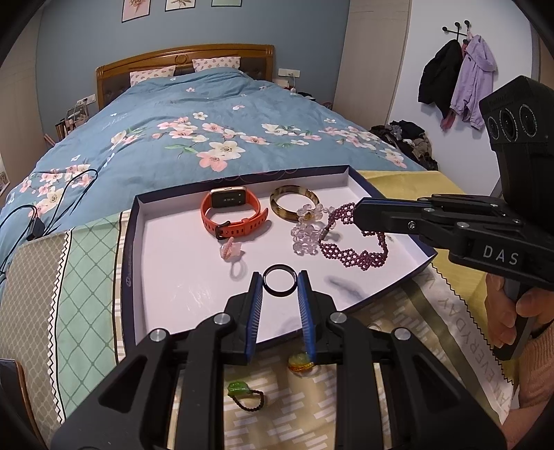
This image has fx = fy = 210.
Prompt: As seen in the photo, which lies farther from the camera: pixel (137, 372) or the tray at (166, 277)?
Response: tray at (166, 277)

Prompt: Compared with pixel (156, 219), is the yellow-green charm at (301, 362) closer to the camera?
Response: yes

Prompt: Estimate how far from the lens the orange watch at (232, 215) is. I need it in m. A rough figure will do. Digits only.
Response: 0.24

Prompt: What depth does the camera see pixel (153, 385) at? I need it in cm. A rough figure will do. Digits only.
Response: 4

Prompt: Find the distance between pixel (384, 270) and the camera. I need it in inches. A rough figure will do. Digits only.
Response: 8

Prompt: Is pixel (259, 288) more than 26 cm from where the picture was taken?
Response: no

